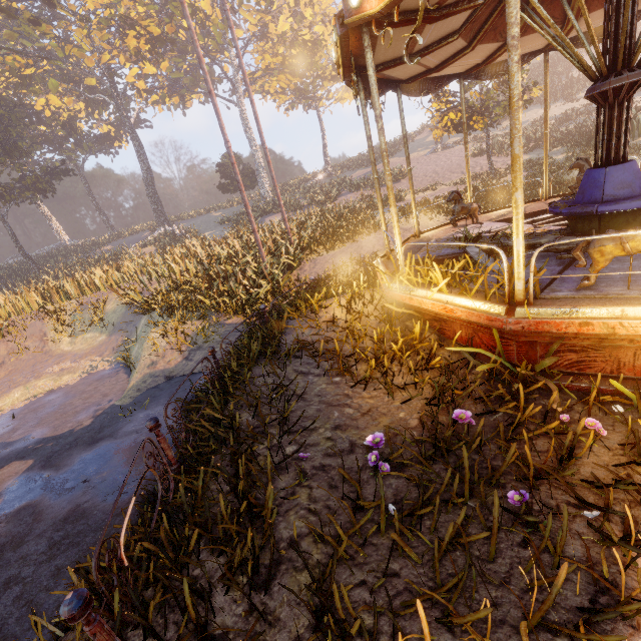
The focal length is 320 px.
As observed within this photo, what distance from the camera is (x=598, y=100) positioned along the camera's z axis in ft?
15.8

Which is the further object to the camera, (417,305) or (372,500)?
(417,305)

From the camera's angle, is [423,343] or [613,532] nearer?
[613,532]

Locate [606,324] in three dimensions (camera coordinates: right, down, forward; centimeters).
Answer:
(254, 3, 285)

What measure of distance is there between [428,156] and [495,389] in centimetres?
3458

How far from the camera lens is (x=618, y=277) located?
371cm

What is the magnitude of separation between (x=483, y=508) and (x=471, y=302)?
212cm

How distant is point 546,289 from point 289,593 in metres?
4.01

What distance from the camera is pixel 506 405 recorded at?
369cm

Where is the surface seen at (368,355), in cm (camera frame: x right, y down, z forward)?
(75, 54, 504)

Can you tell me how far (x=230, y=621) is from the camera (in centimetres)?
228

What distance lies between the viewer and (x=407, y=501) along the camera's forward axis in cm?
255

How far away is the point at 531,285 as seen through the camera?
3.29 metres

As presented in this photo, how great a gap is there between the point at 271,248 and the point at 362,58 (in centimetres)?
821

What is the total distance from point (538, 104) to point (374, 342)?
42.0 m

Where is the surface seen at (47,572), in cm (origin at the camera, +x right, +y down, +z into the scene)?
(-340, 314, 399)

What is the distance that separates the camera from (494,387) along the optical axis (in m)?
3.73

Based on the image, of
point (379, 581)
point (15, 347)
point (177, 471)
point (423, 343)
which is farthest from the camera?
point (15, 347)

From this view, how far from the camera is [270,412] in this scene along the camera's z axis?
4277mm

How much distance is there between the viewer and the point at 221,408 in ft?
17.2

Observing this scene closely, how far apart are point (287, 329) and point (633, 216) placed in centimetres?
600

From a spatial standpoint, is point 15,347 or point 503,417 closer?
point 503,417

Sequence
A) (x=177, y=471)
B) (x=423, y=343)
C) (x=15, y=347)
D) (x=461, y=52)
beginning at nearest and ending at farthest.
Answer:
(x=177, y=471)
(x=423, y=343)
(x=461, y=52)
(x=15, y=347)
